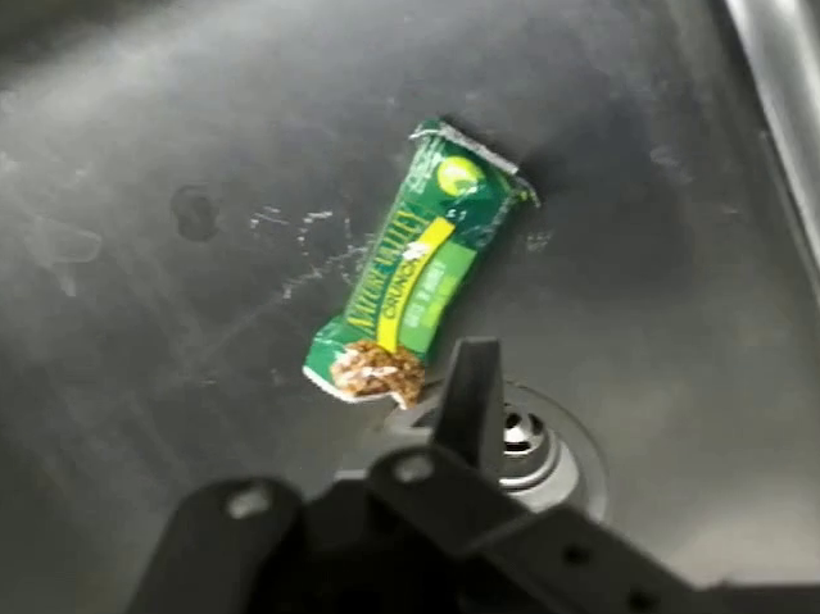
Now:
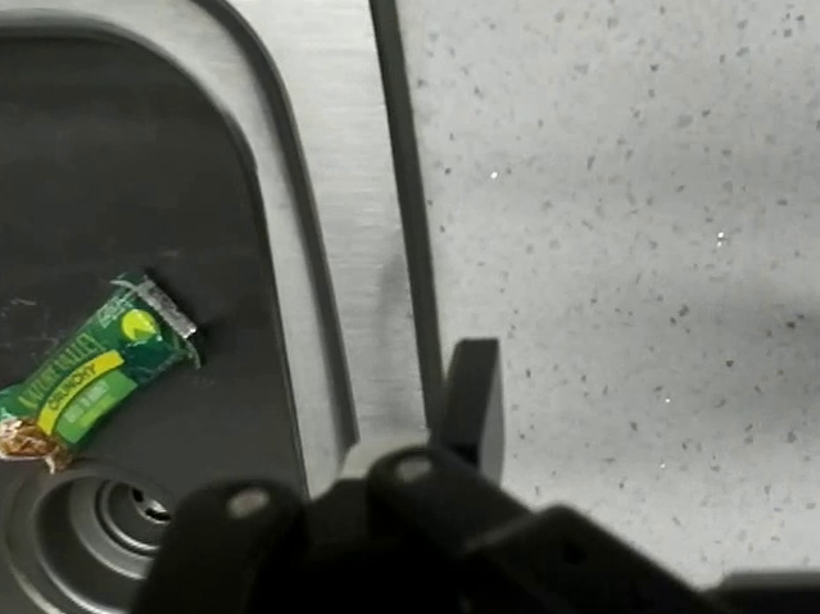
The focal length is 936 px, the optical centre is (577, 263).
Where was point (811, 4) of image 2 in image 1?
out of view
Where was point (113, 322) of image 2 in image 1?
[428, 182]
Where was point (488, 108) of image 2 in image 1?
out of view
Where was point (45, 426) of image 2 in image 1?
[387, 342]
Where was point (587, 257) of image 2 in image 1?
out of view
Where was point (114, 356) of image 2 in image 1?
[442, 225]
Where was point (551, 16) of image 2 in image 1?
out of view
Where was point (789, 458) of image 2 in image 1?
out of view
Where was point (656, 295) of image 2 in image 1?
out of view
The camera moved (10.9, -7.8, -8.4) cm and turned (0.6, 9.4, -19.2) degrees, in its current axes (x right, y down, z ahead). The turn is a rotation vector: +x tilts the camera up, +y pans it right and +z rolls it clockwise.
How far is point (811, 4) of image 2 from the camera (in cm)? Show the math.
In image 1: out of view, so can't triangulate
Estimated depth ≈ 23.9 cm
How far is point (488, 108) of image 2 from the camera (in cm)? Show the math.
In image 1: out of view, so can't triangulate
Estimated depth ≈ 25.7 cm
